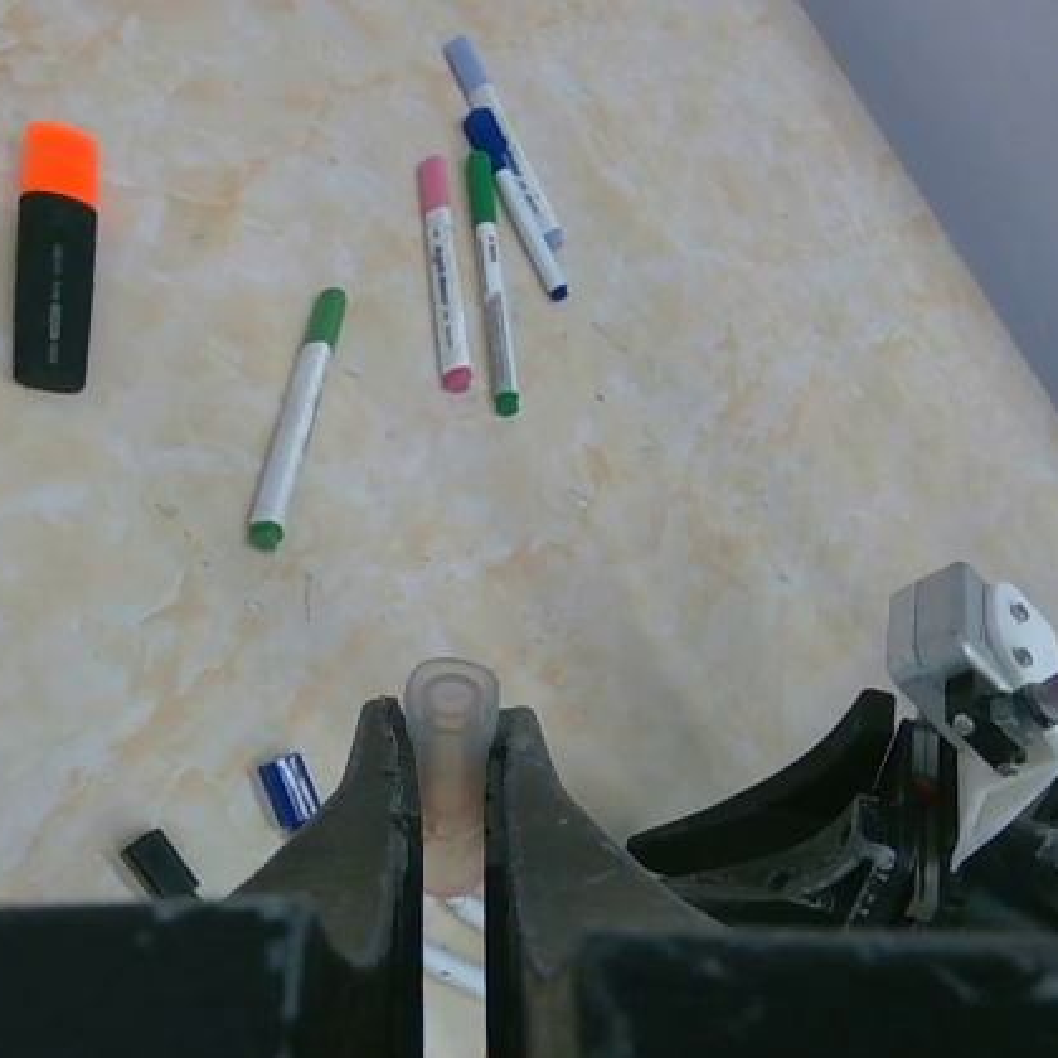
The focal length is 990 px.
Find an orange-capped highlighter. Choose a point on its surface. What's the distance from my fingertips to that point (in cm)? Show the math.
Where the fingertips would meet: pixel (465, 733), depth: about 14.9 cm
Orange-capped highlighter: pixel (56, 233), depth: about 35.3 cm
Ahead = object depth - fingertip depth = 35.3 - 14.9 = 20.4 cm
Right of the fingertips: about -14.6 cm
Down from the fingertips: about -15.4 cm
Distance = sqrt(ahead^2 + right^2 + down^2) = sqrt(20.4^2 + (-14.6)^2 + (-15.4)^2) = 29.4 cm
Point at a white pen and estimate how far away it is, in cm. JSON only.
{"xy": [472, 74], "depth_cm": 50.2}
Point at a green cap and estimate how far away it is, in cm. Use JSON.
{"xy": [482, 182], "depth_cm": 47.9}
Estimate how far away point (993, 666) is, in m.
0.259
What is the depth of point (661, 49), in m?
0.608
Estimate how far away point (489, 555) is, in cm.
42.2
